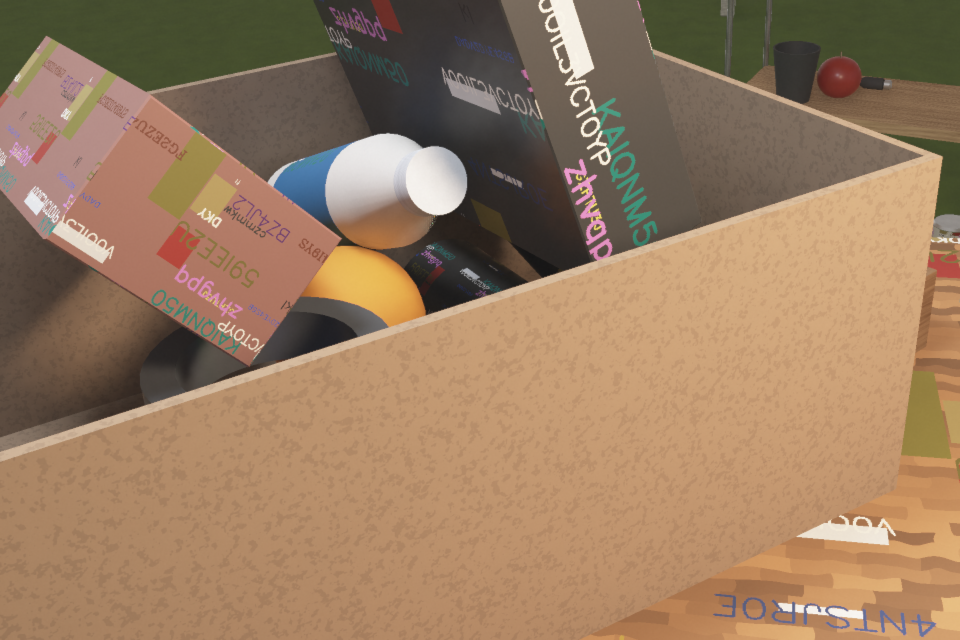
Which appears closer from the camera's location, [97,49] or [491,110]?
[491,110]

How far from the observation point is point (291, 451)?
0.410 metres

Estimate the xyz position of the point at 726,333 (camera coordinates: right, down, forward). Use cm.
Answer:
(9.7, 0.5, 49.7)

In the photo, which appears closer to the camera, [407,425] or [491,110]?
[407,425]

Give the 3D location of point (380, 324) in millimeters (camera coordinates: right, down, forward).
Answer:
(-42, 2, 536)

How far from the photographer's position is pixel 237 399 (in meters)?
0.391

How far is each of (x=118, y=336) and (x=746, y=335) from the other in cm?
35.5

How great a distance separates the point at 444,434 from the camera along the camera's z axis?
1.447 ft

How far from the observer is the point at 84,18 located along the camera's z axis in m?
4.082

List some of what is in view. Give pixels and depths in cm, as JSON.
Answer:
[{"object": "box", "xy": [153, 202], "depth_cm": 46.5}]

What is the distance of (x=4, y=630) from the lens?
14.98 inches

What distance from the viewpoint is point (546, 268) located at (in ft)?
2.174

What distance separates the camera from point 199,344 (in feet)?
1.767

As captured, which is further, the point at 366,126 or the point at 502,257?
the point at 502,257

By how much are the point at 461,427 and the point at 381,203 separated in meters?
0.160

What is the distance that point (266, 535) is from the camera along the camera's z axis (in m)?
0.418

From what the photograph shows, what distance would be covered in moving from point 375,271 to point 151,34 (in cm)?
353.5

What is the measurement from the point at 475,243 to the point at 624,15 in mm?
301
